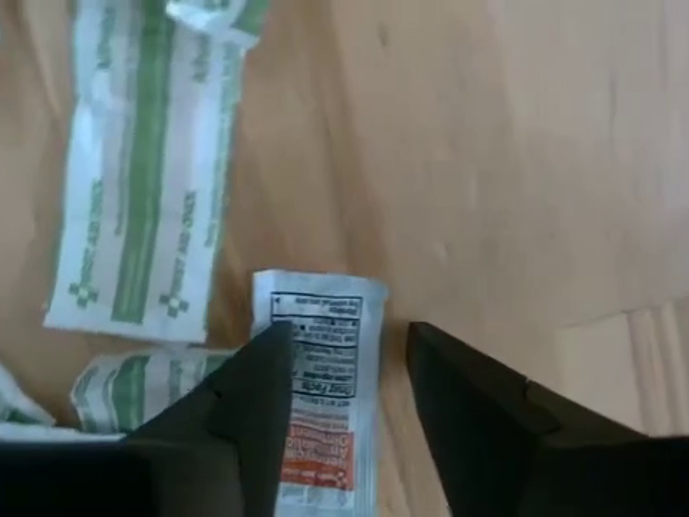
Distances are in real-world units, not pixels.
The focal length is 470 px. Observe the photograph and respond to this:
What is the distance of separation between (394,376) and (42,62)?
0.293 feet

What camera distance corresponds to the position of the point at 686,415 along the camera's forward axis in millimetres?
102

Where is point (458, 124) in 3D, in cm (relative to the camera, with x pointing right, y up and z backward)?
(2.1, 2.5, -8.6)

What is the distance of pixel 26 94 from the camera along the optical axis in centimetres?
7.9

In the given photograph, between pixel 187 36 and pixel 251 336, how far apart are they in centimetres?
5.7

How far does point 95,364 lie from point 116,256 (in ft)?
0.07

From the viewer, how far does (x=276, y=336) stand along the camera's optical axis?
0.09m

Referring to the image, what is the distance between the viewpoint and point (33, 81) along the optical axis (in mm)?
78

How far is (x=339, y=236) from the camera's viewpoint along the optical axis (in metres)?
0.09

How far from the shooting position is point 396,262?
0.09 m

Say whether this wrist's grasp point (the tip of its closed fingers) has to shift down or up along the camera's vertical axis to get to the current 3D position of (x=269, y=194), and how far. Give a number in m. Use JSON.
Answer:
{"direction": "up", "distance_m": 0.030}

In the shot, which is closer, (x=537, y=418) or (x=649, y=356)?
(x=537, y=418)

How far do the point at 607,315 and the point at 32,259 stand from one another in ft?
0.37

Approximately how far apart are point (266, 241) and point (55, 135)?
0.04 m

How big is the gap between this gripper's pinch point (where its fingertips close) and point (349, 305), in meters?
0.02

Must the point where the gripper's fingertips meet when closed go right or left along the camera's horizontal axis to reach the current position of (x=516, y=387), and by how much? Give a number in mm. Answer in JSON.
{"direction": "right", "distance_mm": 23}

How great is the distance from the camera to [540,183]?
0.09 metres

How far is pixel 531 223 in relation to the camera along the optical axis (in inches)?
3.58

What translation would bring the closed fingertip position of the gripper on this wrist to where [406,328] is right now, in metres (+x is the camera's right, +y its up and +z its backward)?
(0.009, 0.005, 0.016)

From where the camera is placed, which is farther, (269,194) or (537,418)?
(269,194)

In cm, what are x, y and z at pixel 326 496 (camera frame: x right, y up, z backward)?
(-0.4, -5.1, -9.9)

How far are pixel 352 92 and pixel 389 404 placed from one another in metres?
0.06

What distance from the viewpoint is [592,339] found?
0.10 meters

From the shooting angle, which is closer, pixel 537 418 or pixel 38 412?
pixel 537 418

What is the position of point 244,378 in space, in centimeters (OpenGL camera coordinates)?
(-1.6, -1.9, -7.3)
